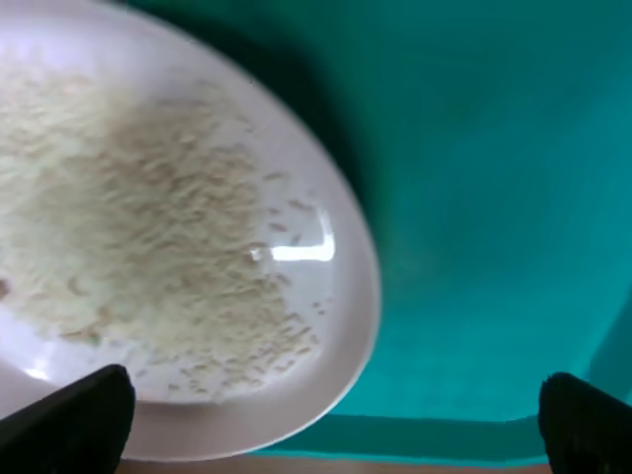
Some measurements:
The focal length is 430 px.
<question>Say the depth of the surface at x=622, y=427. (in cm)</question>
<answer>6.7 cm.</answer>
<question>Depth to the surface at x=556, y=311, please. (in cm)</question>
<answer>16.5 cm.</answer>
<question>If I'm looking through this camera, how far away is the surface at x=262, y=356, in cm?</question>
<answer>17.8 cm.</answer>
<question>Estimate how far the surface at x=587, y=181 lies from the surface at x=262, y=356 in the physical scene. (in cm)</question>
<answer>13.7 cm.</answer>
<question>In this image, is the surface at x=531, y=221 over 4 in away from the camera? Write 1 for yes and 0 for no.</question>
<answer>1</answer>
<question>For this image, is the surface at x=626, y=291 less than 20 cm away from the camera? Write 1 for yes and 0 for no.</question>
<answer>1</answer>
